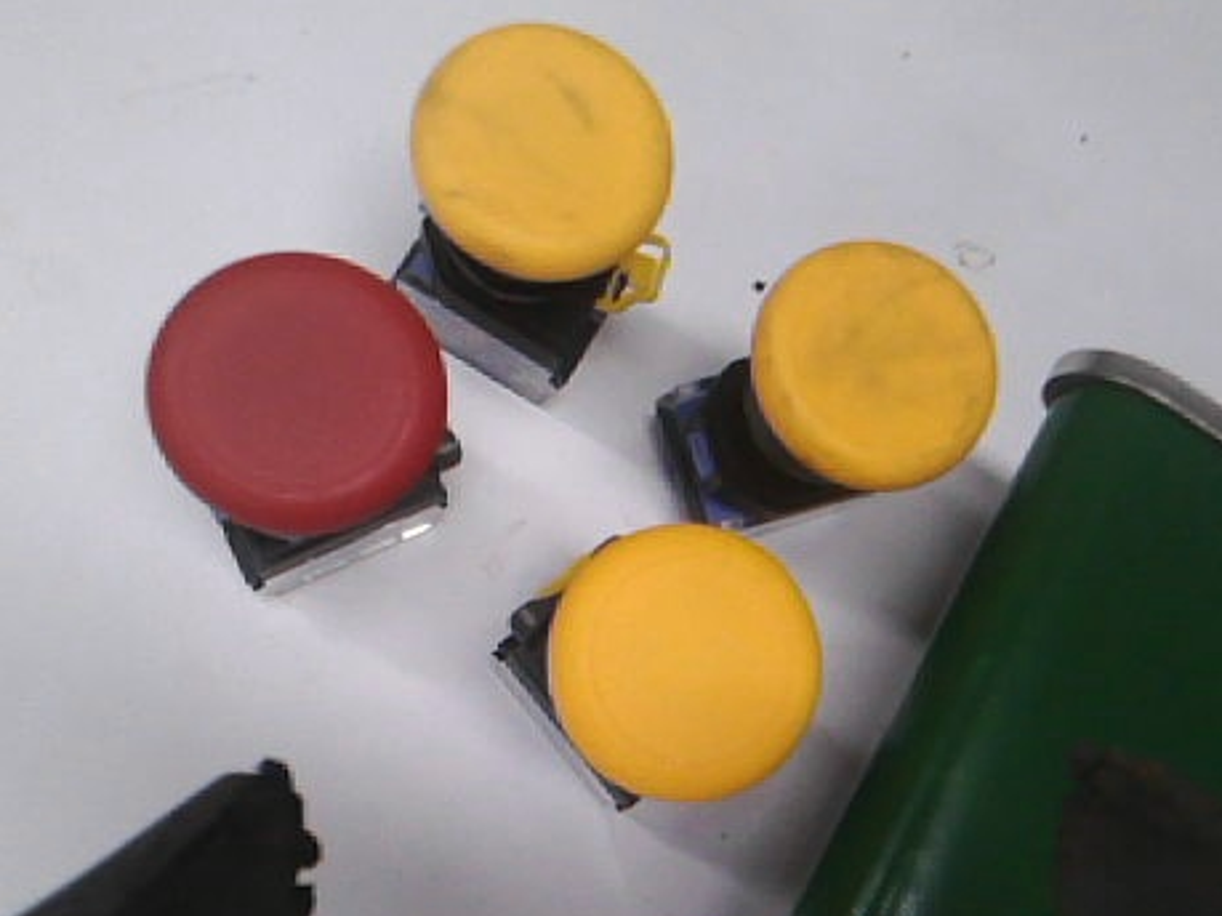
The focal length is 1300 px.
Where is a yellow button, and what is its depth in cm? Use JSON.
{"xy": [682, 637], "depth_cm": 17.7}
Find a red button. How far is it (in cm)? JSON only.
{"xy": [296, 382], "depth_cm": 17.2}
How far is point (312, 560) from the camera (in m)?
0.220
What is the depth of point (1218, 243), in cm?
29.7
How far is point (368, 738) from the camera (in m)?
0.238
